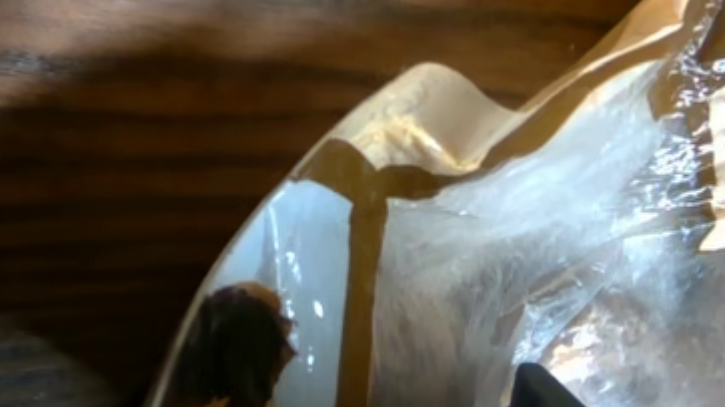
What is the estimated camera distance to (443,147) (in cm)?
9.6

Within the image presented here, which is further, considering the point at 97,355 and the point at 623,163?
the point at 623,163

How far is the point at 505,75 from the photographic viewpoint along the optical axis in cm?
10.1

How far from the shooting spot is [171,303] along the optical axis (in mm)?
89

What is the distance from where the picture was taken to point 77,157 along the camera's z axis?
0.239ft

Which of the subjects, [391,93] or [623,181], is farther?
[623,181]

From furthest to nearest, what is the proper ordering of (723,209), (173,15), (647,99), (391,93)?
(723,209) > (647,99) > (391,93) > (173,15)

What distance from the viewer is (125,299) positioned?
85mm

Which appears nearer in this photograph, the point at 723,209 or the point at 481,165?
the point at 481,165

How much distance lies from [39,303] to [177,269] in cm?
1.7

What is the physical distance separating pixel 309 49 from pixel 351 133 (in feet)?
0.045

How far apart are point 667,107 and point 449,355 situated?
0.193 feet

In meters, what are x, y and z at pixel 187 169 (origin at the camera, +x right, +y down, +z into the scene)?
(-0.022, -0.004, 0.081)

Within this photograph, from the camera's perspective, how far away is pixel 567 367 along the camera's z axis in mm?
125

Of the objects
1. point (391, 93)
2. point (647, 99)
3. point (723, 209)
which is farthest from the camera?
point (723, 209)

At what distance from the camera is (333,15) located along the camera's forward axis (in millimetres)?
81

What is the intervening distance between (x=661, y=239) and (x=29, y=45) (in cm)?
11.3

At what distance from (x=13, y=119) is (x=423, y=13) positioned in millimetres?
53

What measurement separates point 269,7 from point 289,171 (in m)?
0.023

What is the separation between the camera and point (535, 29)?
0.099 metres

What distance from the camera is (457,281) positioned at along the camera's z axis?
0.100m

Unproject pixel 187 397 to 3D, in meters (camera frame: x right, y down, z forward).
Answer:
(-0.022, 0.025, 0.084)

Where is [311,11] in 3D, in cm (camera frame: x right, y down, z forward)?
(-0.6, -2.4, 7.9)
